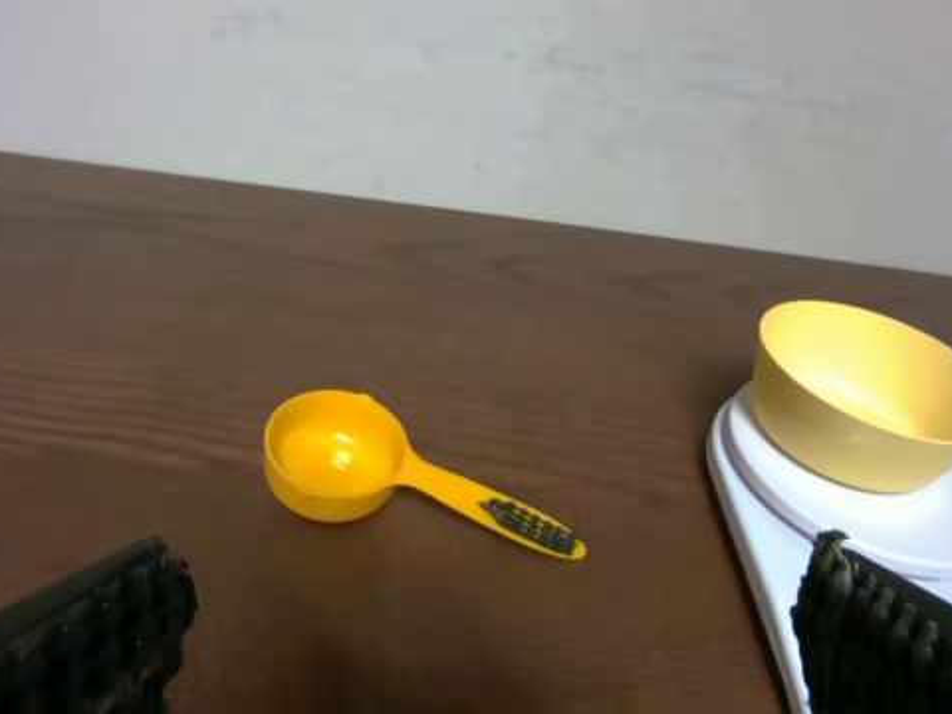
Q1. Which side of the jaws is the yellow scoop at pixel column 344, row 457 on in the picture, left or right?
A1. left

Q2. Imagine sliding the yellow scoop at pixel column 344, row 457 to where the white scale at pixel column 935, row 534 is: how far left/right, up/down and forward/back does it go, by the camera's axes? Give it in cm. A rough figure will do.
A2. 27 right / 3 down / 2 back

